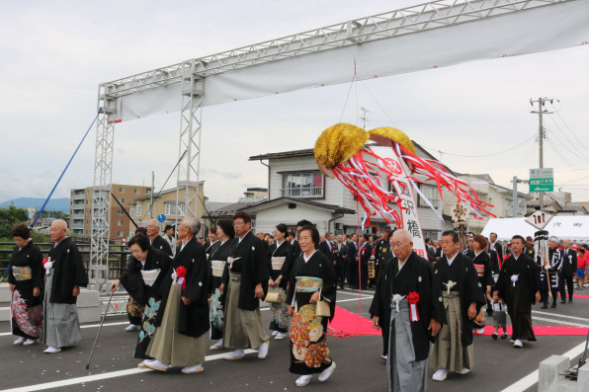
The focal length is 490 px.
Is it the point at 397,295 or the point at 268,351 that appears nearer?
the point at 397,295

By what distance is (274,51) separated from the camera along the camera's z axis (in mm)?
9707

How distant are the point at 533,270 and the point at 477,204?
2077 millimetres

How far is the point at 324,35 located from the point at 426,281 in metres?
5.77

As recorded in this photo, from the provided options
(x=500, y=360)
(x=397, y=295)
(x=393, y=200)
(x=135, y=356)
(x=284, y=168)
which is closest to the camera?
(x=397, y=295)

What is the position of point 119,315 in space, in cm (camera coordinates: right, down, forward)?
(-348, 237, 960)

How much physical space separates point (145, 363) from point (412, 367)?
3023mm

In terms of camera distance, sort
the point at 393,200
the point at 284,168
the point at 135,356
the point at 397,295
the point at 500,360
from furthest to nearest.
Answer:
the point at 284,168, the point at 393,200, the point at 500,360, the point at 135,356, the point at 397,295

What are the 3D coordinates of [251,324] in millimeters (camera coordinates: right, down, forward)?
(-574, 1711, 6508)

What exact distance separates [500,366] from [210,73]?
25.5ft

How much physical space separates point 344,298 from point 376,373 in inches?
300

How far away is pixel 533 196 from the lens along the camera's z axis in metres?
55.1

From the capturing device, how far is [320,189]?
25.5 metres

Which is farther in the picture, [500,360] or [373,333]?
[373,333]

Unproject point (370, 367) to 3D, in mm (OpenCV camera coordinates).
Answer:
(953, 2173, 6219)

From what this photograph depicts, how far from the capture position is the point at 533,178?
28561 mm

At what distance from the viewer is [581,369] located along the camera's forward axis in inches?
169

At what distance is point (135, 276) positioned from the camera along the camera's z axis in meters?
6.33

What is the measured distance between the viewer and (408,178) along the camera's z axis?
25.0 feet

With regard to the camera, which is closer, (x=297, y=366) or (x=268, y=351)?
(x=297, y=366)

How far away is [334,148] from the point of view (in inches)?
301

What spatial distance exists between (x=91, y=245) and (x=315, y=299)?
7789mm

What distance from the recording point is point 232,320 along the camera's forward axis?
6528 mm
